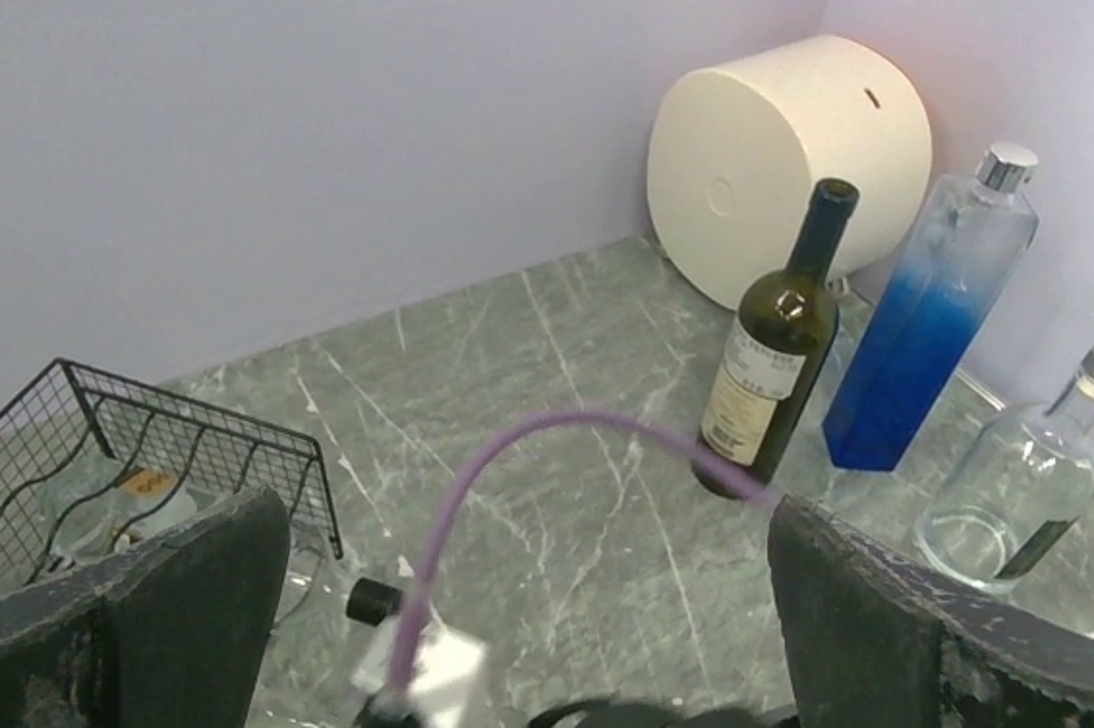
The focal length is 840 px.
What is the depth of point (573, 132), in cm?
84.7
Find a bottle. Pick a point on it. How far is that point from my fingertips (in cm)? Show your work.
Where the fingertips would meet: at (526, 499), depth ≈ 14.9 cm
Bottle: at (969, 240), depth ≈ 59.0 cm
Ahead = object depth - fingertip depth = 59.0 - 14.9 = 44.1 cm
Right of the fingertips ≈ 29.7 cm
Down from the fingertips ≈ -13.2 cm
Distance = √(ahead² + right² + down²) = √(44.1² + 29.7² + (-13.2)²) = 54.8 cm
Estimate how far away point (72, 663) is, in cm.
7.7
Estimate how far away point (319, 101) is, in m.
0.681
